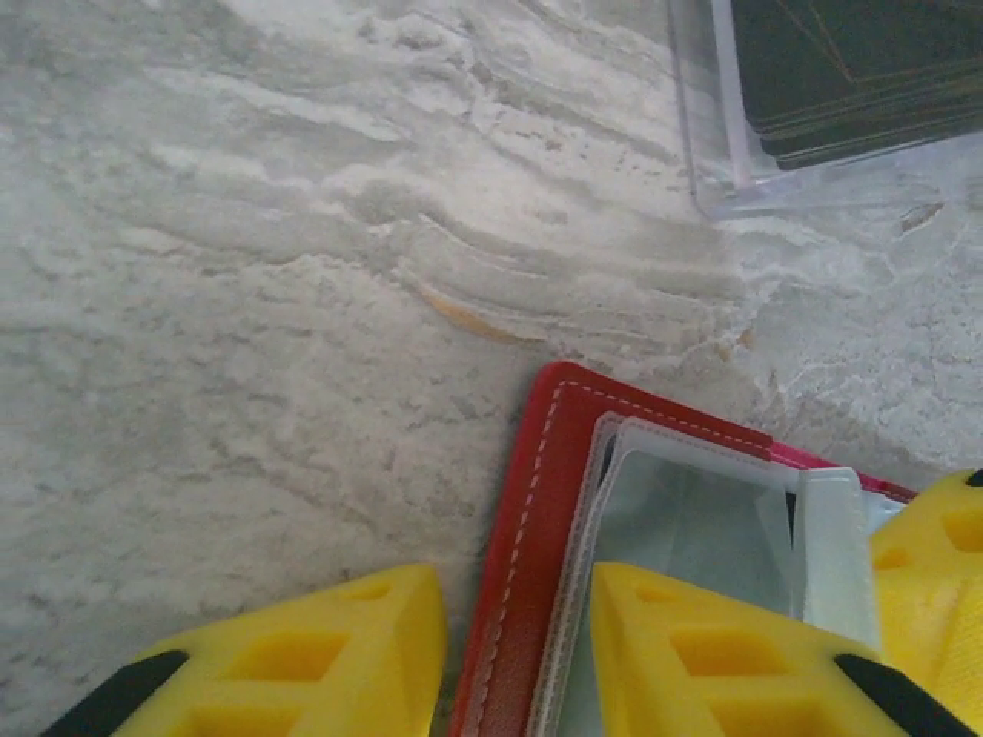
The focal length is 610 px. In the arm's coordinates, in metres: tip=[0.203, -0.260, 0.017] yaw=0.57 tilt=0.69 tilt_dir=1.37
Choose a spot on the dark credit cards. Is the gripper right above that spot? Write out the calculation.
Dark credit cards: at (860, 69)
Where the gripper would land: (504, 594)
Error right in the picture ≈ 0.058 m
Error up in the picture ≈ 0.086 m
Picture right, in the arm's axes = (cos(yaw), sin(yaw)) = (cos(0.57), sin(0.57)) = (0.842, 0.540)
Picture up, in the arm's axes = (-sin(yaw), cos(yaw)) = (-0.540, 0.842)
Move = error right × picture right + error up × picture up = 0.058 × (0.842, 0.540) + 0.086 × (-0.540, 0.842) = (0.002, 0.104) m
Goal = tip + move = (0.203, -0.260) + (0.002, 0.104) = (0.205, -0.156) m
Distance to move = √(0.002² + 0.104²) = 0.104 m
Lined up (within 0.02 m)? 0.104 ≥ 0.02, so no
